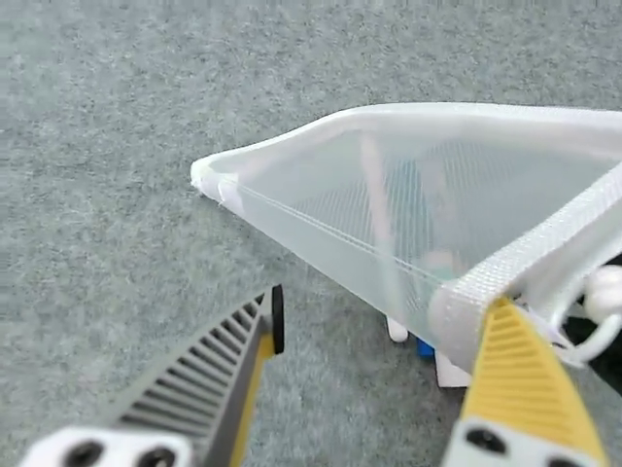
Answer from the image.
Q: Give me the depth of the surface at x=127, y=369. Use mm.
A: About 274 mm.
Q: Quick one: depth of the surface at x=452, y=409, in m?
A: It's roughly 0.27 m from the lens.
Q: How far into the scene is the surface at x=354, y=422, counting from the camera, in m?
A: 0.26 m, roughly.
